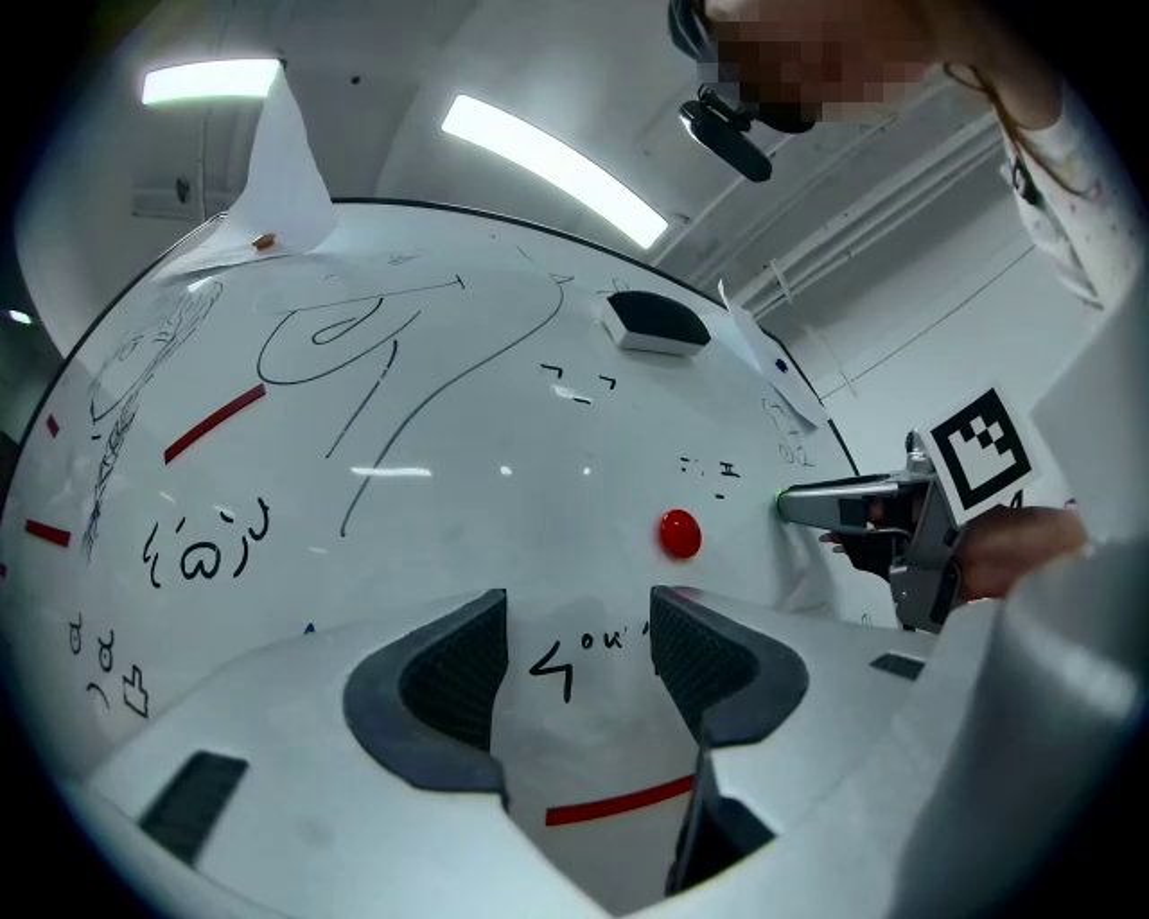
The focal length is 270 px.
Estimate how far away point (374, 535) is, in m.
0.101
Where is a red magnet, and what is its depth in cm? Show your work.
Position in the image: (679, 533)
Edges: (680, 510), (680, 557)
Apparent span = 557 - 510 = 47 px
True span ~ 2.8 cm
Depth = focal length * true span / apparent span = 270 * 2.8 / 47 = 16.1 cm
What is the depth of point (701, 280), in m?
1.853
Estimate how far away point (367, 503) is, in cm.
10.6
